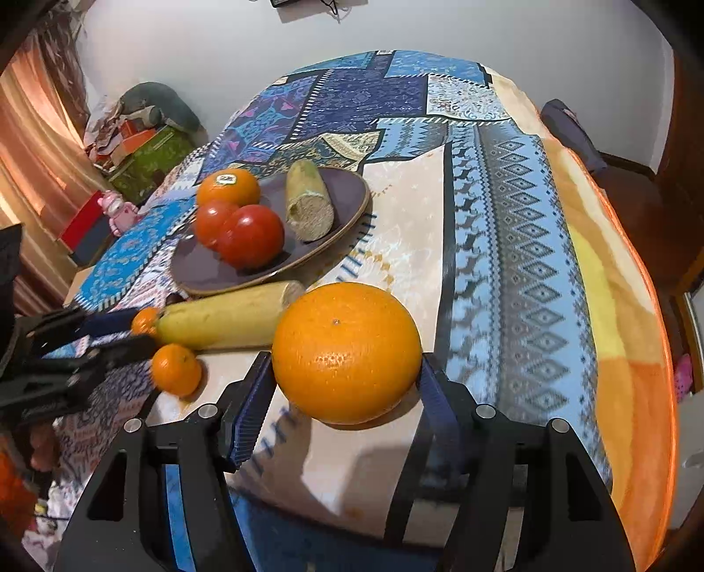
Of the two, the spot at (412, 79) and the dark plate at (348, 194), the one nearest the camera is the dark plate at (348, 194).
From the viewpoint of this photo, the spot at (117, 366) is twelve centimetres away.
Measured from the camera, the large orange at (346, 352) is nine centimetres away.
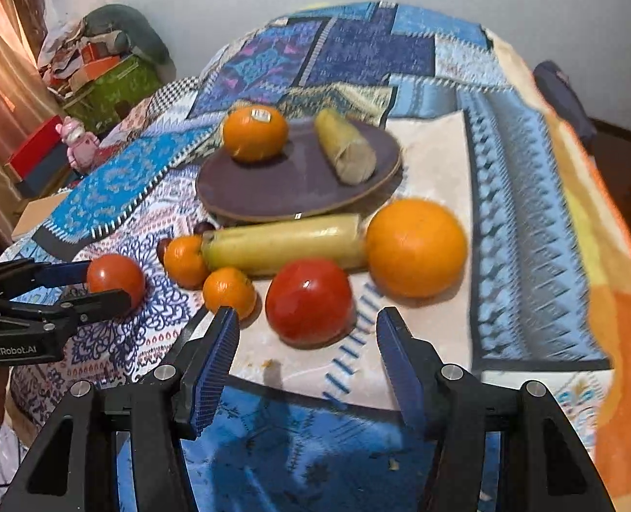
Of the two, the spot at (496, 314) and the pink toy at (80, 140), the one nearest the camera is the spot at (496, 314).
From the viewpoint of this photo, the spot at (193, 231) is twenty-three centimetres away.
Measured from the camera, the spot at (279, 480) is eleven centimetres away.
